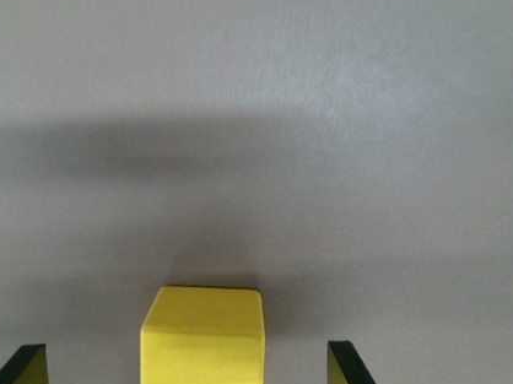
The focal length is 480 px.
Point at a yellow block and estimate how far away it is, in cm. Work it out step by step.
Location: (204, 333)
Opposite edges: (141, 363), (263, 367)
Apparent span = sqrt((263 - 141)^2 + (367 - 363)^2) = 122 px
Physical span: about 4.8 cm
Distance from the camera = focal length * physical span / apparent span = 480 * 4.8 / 122 = 18.9 cm
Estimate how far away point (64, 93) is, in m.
0.22
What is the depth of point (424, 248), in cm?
22.4
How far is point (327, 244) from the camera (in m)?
0.23
